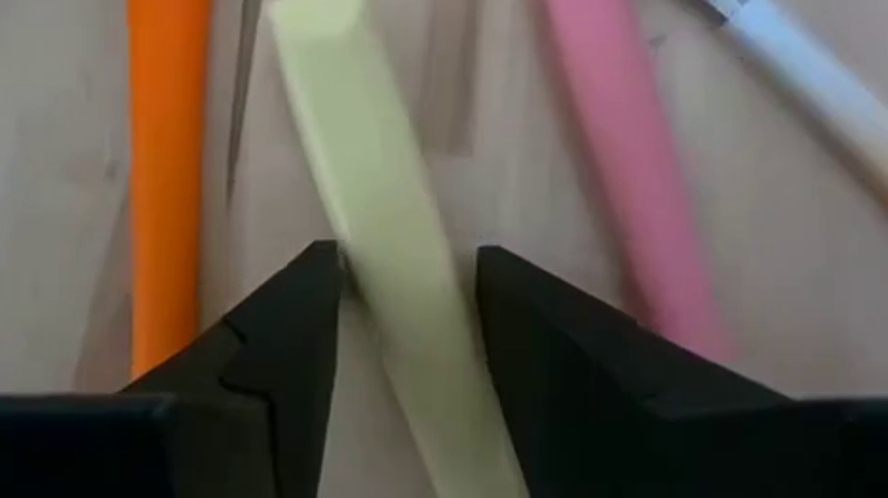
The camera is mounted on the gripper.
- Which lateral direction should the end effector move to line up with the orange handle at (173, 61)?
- left
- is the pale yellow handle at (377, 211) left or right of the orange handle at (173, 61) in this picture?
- right
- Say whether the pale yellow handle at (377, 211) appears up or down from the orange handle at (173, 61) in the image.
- down
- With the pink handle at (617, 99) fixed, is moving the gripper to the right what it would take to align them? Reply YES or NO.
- YES
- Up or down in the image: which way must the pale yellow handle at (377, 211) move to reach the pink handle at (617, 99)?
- up
